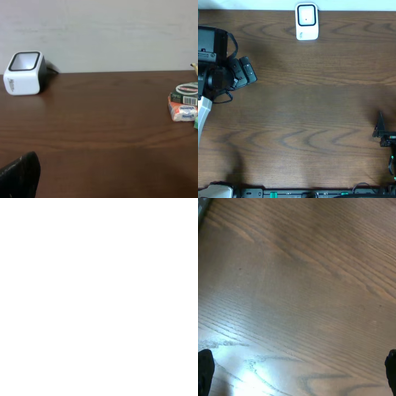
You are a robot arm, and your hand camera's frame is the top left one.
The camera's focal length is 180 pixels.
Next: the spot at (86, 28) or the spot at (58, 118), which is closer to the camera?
the spot at (58, 118)
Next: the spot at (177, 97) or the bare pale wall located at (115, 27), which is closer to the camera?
the spot at (177, 97)
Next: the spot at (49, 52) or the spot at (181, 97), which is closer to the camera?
the spot at (181, 97)
